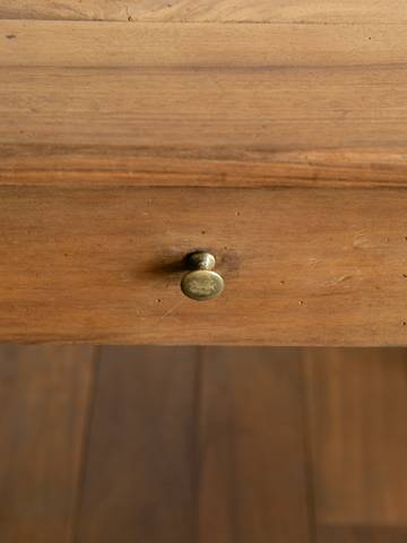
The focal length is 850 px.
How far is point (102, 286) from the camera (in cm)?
44.3
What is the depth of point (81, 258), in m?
0.430
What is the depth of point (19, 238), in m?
0.421
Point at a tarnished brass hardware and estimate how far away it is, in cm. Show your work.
Position in the image: (201, 278)
Endpoints: (200, 252), (202, 301)
Size in pixels = √((202 − 200)² + (301 − 252)²) = 49 px
Actual size ≈ 2.4 cm
Depth = focal length × actual size ÷ size in pixels = 850 × 2.4 ÷ 49 = 41.6 cm
